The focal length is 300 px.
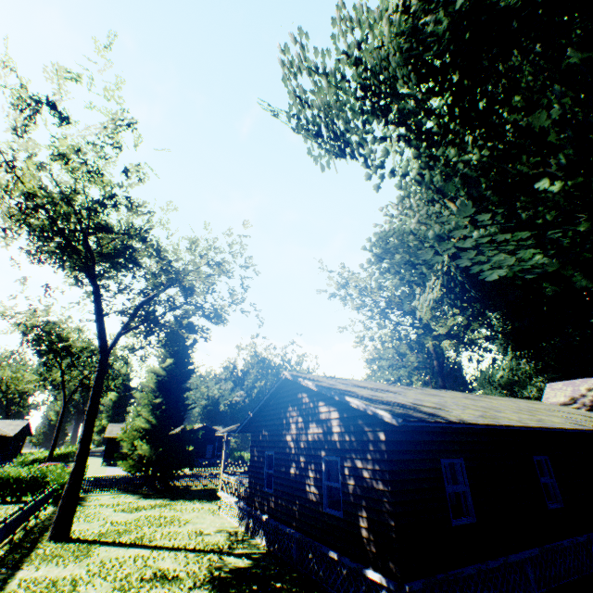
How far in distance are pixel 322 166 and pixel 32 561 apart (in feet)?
57.9

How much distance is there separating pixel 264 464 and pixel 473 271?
40.0 ft

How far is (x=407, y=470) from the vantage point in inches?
315

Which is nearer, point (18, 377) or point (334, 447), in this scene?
point (334, 447)

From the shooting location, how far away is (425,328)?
30484 mm

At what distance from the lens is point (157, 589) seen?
8.80m

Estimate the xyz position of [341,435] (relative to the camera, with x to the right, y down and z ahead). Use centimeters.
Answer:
(146, 452, 962)

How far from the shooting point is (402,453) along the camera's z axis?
26.7 ft

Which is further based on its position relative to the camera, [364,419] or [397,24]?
[364,419]

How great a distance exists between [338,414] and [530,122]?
1052 cm

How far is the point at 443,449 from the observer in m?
8.89

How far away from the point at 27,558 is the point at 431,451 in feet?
48.9

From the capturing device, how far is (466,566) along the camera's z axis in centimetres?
773

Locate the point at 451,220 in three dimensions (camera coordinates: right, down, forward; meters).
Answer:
(6.76, -3.33, 12.91)

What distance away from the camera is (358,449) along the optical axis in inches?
347

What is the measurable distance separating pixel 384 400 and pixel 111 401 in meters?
91.6

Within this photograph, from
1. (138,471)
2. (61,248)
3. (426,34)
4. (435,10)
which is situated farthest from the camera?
(138,471)

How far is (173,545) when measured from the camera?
12.5 m

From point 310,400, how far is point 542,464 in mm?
10612

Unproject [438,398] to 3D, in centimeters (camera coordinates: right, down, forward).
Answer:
(593, 427, 1236)

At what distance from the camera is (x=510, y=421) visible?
9469mm

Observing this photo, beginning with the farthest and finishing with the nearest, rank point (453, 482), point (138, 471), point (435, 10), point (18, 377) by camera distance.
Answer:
point (18, 377), point (138, 471), point (453, 482), point (435, 10)

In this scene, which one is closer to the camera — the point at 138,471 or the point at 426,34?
the point at 426,34
